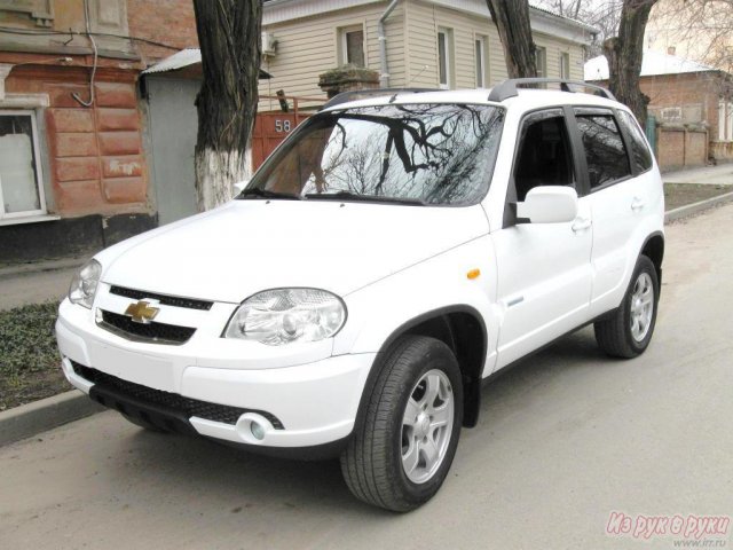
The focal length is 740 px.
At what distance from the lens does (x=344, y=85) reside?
13141 millimetres

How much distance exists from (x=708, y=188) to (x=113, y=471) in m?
19.2

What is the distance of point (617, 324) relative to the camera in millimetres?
5215

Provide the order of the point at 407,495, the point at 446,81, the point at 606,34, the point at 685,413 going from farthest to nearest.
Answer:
the point at 606,34
the point at 446,81
the point at 685,413
the point at 407,495

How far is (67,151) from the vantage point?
10102mm

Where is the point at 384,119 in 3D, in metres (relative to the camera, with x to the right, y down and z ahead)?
(0.10, -0.92, 4.36)

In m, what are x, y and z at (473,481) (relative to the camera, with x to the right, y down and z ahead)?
(0.53, 1.02, 3.65)

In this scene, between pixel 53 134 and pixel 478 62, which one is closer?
pixel 53 134

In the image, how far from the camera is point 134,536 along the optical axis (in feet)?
10.6

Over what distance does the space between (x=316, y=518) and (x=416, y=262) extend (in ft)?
4.07

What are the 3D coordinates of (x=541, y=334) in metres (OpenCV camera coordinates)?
(0.98, 0.33, 4.15)

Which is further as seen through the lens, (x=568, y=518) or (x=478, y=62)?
(x=478, y=62)

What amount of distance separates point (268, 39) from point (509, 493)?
1824 cm

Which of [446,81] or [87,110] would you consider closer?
[87,110]

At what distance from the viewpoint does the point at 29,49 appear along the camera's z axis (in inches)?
371

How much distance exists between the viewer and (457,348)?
146 inches

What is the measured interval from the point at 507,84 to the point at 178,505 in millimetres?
2879

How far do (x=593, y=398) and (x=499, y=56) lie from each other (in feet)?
60.9

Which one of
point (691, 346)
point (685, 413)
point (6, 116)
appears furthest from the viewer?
point (6, 116)

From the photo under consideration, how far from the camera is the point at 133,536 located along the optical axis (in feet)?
10.6

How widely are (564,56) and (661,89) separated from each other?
17.5m

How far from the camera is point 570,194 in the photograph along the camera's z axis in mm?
3695

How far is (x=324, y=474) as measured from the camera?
3744 millimetres
